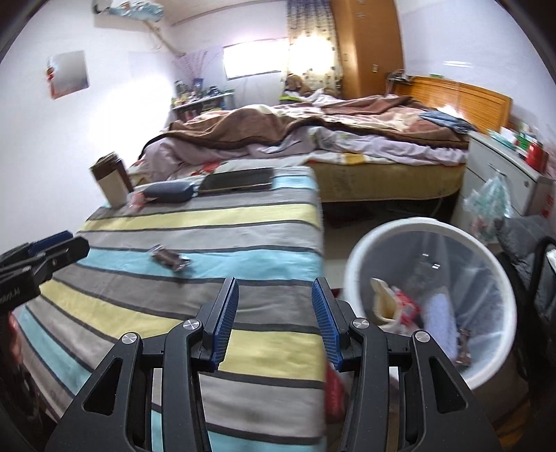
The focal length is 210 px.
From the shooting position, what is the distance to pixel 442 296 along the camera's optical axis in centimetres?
20.2

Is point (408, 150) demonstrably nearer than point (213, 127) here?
Yes

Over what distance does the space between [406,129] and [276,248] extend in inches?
41.91

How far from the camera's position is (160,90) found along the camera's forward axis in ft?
6.020

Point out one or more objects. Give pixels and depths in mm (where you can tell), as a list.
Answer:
- white trash bin [431,306]: 207 mm
- grey chair [532,243]

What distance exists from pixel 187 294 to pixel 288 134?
760 mm

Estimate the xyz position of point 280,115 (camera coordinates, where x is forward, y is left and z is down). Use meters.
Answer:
(0.946, -0.041, -0.567)

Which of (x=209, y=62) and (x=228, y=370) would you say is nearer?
(x=228, y=370)

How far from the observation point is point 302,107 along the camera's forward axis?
1.656m

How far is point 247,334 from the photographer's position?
0.177 metres

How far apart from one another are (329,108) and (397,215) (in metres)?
0.974

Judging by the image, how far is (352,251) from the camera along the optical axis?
0.913 meters

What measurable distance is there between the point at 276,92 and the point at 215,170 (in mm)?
2204

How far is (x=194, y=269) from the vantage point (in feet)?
0.819

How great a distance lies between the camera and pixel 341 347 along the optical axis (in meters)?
0.069

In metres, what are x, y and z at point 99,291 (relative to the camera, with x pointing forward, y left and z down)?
(0.231, 0.255, 0.090)

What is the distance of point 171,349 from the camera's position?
0.061 m

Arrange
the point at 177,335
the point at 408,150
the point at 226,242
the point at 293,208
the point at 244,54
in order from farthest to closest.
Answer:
the point at 244,54 > the point at 408,150 > the point at 293,208 > the point at 226,242 > the point at 177,335
